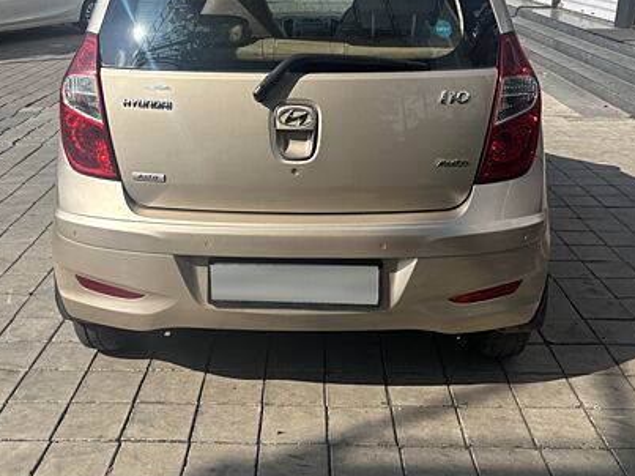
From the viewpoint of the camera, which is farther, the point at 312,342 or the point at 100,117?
the point at 312,342

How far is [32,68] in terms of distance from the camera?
10.9 meters

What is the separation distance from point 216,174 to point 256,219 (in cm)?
20

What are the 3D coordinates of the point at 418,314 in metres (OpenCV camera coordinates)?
(0.34, 0.26, 2.75)

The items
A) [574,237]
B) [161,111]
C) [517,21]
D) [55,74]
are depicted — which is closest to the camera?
[161,111]

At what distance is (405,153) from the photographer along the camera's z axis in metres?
2.59

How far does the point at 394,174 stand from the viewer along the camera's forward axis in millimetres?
2611

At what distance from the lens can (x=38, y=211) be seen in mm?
5030

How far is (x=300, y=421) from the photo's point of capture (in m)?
2.88

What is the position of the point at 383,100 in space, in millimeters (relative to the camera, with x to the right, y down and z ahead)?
(214, -446, 2545)

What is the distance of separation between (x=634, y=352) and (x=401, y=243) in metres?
1.40

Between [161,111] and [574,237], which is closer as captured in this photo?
[161,111]

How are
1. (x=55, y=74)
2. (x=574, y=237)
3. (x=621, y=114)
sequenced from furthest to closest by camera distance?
1. (x=55, y=74)
2. (x=621, y=114)
3. (x=574, y=237)

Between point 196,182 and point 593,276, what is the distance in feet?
7.96

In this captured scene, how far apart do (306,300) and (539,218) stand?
87cm

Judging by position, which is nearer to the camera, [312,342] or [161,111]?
[161,111]

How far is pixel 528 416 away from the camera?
9.65ft

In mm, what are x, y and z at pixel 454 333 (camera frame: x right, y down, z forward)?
(483, 334, 2844)

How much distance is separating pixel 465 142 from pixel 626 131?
5.36 m

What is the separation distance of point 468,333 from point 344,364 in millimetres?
572

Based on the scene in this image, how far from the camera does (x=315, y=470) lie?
261 centimetres

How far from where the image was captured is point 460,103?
102 inches

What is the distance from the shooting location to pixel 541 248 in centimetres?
283
